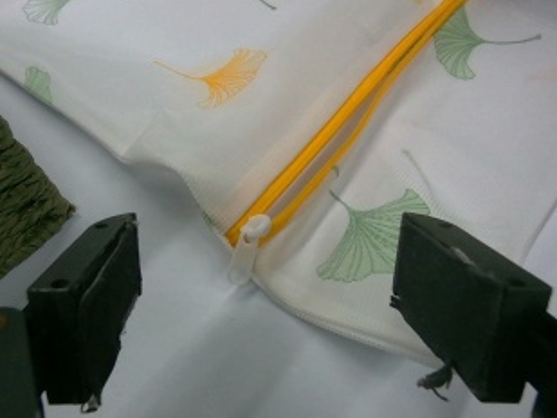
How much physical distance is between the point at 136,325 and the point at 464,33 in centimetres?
22.3

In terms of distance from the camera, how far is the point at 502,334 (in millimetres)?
72

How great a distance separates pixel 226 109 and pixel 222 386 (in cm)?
12.2

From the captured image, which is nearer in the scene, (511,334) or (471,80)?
(511,334)

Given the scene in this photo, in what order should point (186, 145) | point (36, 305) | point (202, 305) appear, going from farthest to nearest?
point (186, 145) → point (202, 305) → point (36, 305)

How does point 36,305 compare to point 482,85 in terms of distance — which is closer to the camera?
point 36,305

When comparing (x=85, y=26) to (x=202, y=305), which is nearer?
(x=202, y=305)

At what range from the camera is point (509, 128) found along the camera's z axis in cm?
19.2

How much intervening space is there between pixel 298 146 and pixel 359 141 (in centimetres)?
2.9

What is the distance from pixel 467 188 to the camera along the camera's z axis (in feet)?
0.564

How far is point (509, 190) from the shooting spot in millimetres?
173

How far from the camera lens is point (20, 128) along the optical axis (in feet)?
0.575

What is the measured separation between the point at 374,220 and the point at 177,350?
3.52 inches

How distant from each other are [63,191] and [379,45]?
0.176 meters

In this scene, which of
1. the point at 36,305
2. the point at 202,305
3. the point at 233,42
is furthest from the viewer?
the point at 233,42

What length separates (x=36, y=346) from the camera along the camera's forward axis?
61 mm

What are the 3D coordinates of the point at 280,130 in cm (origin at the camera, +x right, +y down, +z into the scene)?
(0.0, -3.6, 18.1)

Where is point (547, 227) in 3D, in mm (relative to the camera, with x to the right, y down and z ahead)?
(105, 8, 165)

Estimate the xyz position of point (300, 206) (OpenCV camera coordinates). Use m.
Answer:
(0.008, -0.001, 0.162)

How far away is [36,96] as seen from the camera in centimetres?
18.6

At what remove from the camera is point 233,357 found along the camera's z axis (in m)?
0.129

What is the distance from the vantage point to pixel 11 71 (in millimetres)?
194

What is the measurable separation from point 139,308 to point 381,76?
15.7 cm
